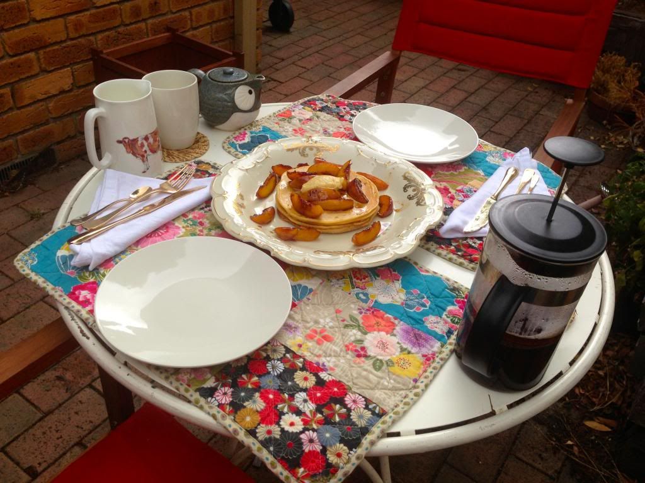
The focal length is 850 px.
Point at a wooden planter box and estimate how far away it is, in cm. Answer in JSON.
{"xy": [160, 56], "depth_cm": 181.5}
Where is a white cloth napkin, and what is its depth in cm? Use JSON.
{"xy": [134, 226], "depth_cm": 103.8}
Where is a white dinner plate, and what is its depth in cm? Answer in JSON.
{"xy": [327, 246], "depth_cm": 104.0}
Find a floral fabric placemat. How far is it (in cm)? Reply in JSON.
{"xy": [339, 125], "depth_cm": 132.7}
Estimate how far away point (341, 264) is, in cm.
98.7
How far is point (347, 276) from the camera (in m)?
1.015
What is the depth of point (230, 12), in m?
2.392
